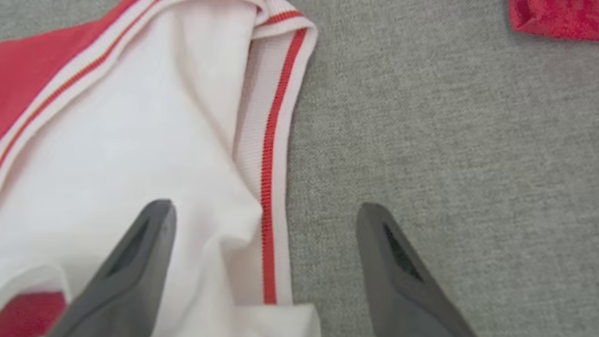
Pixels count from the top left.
Q: In this picture, how far from the camera is the surface at (577, 36)?
Options: 55.3 cm | 14.9 cm | 28.7 cm | 106.5 cm
A: 14.9 cm
Q: In this picture, how far from the camera is the surface at (435, 305)?
Options: 8.0 cm | 1.3 cm | 2.3 cm | 4.3 cm
A: 8.0 cm
Q: In this picture, how far from the camera is the surface at (580, 324)?
Options: 11.8 cm | 7.2 cm
A: 11.8 cm
Q: In this picture, how far from the camera is the surface at (396, 75)?
Options: 3.3 cm | 33.7 cm | 7.1 cm | 15.5 cm
A: 15.5 cm
